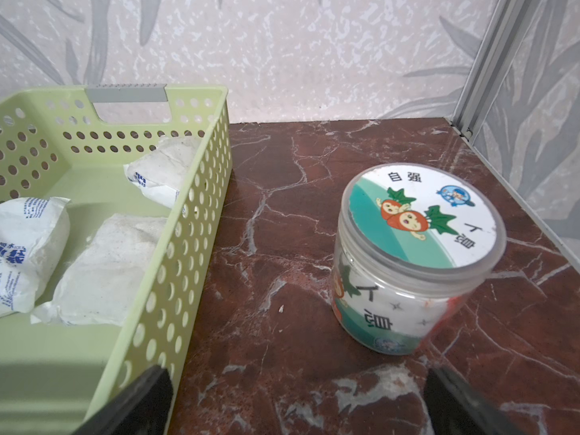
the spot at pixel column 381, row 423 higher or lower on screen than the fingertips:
lower
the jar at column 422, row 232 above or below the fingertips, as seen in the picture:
above
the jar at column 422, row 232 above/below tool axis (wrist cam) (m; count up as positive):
0.02
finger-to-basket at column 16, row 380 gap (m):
0.20
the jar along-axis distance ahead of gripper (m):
0.06
